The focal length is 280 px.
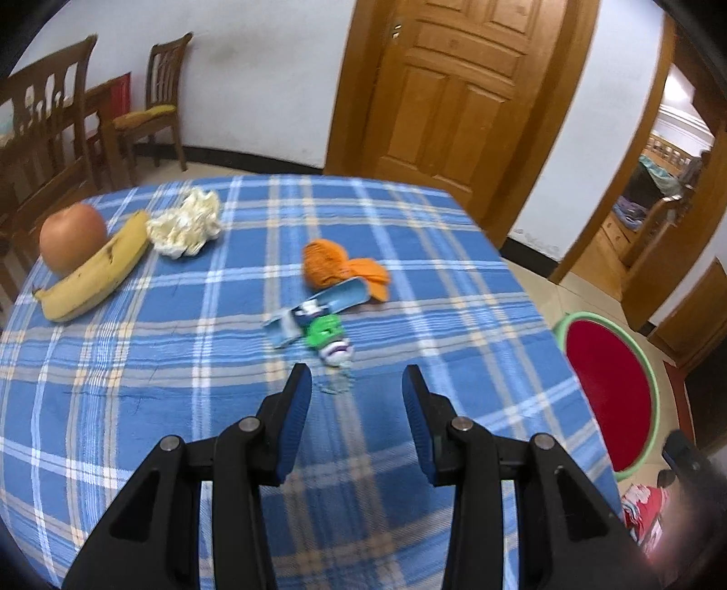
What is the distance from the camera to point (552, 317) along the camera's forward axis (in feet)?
3.595

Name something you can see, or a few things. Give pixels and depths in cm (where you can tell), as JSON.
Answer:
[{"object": "apple", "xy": [73, 238]}, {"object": "closed wooden door", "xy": [450, 90], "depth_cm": 101.8}, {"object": "banana", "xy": [97, 273]}, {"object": "open doorway", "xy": [658, 181]}, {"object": "crumpled white paper", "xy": [186, 225], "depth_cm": 17.2}, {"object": "blue plaid table", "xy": [136, 386], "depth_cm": 12.5}]

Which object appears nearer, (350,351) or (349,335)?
(350,351)

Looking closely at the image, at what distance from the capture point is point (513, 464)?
63 mm

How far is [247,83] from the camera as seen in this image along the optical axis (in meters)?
1.026

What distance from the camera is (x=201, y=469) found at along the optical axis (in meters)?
0.062

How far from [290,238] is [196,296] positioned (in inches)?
3.92

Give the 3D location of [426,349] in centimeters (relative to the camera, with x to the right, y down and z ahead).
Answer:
(4.6, 3.4, 18.9)

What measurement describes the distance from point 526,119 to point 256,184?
4.435ft

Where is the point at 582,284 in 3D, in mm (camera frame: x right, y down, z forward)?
(1448, -103, 1391)

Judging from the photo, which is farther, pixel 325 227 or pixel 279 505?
pixel 325 227

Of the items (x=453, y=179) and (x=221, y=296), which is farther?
(x=453, y=179)

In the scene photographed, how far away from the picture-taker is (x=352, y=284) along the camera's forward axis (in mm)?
186

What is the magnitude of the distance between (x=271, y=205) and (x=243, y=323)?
150mm

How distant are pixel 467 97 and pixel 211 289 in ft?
4.664

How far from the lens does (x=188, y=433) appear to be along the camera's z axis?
0.119 m

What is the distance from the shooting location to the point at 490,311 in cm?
22.8

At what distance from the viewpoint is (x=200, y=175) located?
1355mm
